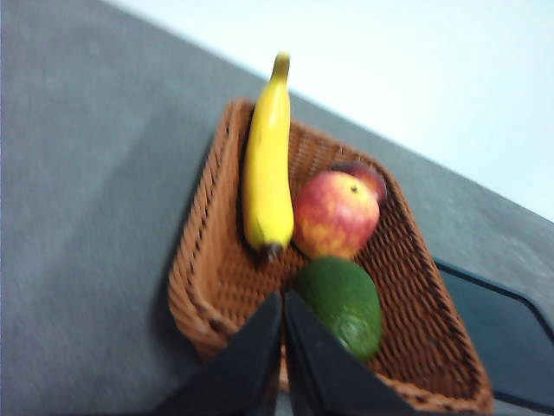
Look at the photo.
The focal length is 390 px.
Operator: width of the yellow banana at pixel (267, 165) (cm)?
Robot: roughly 3.8 cm
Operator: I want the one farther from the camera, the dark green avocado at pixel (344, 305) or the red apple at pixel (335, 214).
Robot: Looks like the red apple.
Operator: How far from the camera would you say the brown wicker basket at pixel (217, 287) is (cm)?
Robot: 25.9 cm, roughly.
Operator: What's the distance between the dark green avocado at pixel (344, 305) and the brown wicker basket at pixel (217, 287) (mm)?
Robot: Roughly 85 mm.
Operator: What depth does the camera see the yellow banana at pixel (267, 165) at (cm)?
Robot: 32.1 cm or so.
